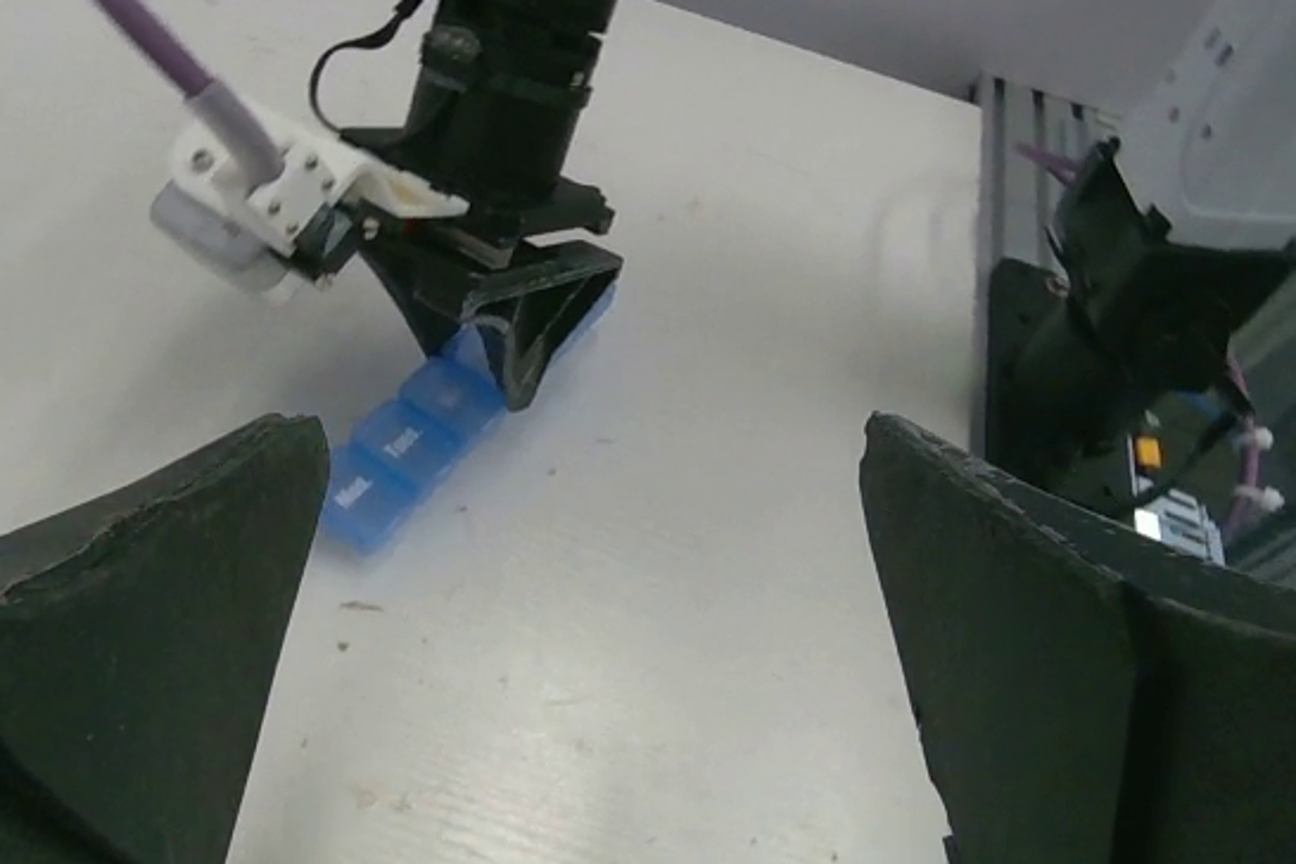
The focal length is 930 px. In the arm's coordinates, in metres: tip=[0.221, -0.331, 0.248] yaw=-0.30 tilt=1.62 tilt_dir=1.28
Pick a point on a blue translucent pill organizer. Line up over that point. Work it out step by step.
Blue translucent pill organizer: pixel (407, 447)
Spot straight below the gripper: (478, 823)
Error right in the image: about -0.042 m
Error up in the image: about 0.125 m
Image right, in the arm's axes = (cos(yaw), sin(yaw)) = (cos(-0.30), sin(-0.30)) = (0.955, -0.296)
Image up, in the arm's axes = (-sin(yaw), cos(yaw)) = (0.296, 0.955)
Move = error right * image right + error up * image up = -0.042 * (0.955, -0.296) + 0.125 * (0.296, 0.955) = (-0.003, 0.132) m
Goal = tip + move = (0.221, -0.331) + (-0.003, 0.132) = (0.218, -0.199) m
Length of the move = sqrt((-0.003)^2 + 0.132^2) = 0.132 m
Already lined up (within 0.02 m)? 0.132 >= 0.02, so no
